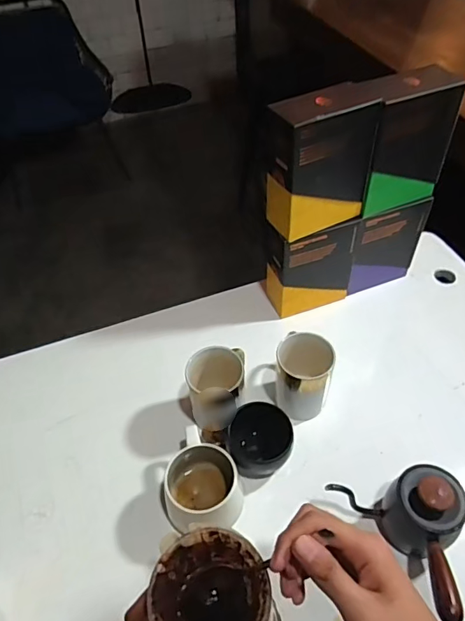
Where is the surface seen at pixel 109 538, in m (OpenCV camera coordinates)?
(-0.144, 0.266, 0.551)

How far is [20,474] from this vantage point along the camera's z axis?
60.8 centimetres

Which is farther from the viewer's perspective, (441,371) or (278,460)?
(441,371)

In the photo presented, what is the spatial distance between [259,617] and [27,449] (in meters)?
0.411

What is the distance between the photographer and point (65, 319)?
2.132m

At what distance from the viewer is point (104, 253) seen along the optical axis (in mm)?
2349

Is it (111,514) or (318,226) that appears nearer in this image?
(111,514)

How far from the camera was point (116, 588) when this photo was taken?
1.700ft

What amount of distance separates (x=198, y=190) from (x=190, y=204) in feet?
0.287

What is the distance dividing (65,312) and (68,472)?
5.425ft

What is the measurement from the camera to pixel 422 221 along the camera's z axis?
0.713 metres

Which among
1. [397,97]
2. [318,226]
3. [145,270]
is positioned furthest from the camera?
[145,270]

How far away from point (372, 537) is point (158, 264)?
6.735 feet

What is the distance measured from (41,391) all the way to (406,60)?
91.5cm

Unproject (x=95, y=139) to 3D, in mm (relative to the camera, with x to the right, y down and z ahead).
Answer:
(-776, -968, 2682)

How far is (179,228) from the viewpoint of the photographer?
91.78 inches

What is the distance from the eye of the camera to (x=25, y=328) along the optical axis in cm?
205.4

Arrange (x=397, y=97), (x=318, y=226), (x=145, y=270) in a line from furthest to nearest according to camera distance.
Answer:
(x=145, y=270) > (x=318, y=226) > (x=397, y=97)

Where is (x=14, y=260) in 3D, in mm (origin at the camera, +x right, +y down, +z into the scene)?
(-1093, -251, 2372)

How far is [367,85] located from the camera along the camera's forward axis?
0.563 metres

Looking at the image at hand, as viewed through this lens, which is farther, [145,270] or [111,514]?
[145,270]

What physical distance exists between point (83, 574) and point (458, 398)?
525 mm

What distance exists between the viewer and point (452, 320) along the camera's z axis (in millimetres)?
736
